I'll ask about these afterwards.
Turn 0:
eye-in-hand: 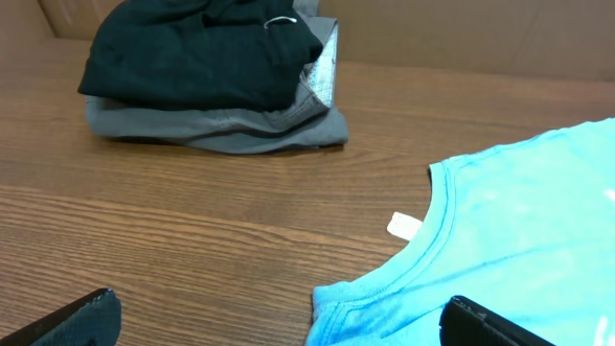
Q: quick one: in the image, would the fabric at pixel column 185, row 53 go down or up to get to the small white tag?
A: down
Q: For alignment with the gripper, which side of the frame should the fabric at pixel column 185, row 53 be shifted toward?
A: right
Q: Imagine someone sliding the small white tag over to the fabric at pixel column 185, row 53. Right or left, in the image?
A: left
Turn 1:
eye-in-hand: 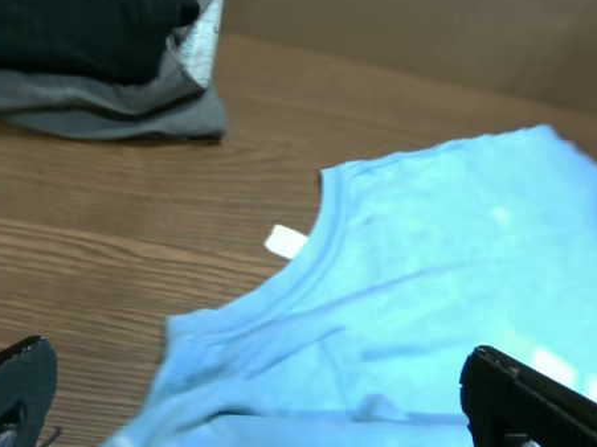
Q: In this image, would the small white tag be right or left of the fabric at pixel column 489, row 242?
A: left
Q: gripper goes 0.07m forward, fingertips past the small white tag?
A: no
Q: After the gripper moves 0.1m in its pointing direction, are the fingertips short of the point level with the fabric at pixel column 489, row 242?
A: yes
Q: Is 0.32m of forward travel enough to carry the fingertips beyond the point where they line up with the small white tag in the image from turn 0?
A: yes
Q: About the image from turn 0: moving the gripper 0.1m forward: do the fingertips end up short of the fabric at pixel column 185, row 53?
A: yes
